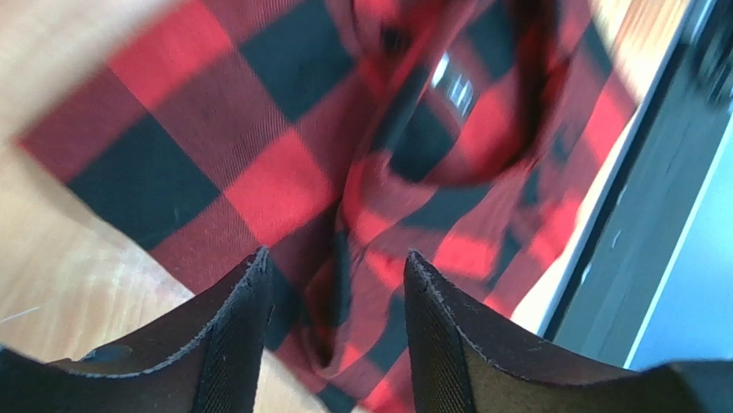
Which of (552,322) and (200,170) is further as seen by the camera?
(552,322)

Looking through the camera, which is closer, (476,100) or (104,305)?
(104,305)

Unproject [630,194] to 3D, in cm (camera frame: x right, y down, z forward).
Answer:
(21.6, -1.0, 41.7)

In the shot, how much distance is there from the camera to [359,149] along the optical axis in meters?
0.215

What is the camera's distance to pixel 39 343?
18.1 cm

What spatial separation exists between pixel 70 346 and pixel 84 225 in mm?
49

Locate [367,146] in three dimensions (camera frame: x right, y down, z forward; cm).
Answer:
(0.0, -2.6, 21.1)

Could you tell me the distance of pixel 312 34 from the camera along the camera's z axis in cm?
20.3

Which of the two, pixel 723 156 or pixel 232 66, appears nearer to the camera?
pixel 232 66

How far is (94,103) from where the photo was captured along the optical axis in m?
0.168

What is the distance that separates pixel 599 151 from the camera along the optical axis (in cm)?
33.8

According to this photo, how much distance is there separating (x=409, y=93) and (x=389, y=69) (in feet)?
0.076

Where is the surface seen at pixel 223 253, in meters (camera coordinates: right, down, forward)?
(-0.059, 0.019, 0.203)

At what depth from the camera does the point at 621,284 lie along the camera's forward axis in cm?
43.3

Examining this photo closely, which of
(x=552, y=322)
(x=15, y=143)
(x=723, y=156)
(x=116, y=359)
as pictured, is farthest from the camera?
(x=723, y=156)

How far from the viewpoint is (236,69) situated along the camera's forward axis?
189 mm

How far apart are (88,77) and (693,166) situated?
19.64 inches

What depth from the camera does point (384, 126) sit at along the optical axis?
8.22 inches

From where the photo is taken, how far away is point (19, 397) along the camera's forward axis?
37mm

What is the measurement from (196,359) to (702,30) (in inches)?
19.96

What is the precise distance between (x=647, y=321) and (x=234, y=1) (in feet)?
1.513

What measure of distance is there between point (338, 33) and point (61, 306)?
156 mm

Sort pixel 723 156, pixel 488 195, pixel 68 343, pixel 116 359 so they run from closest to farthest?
pixel 116 359
pixel 68 343
pixel 488 195
pixel 723 156
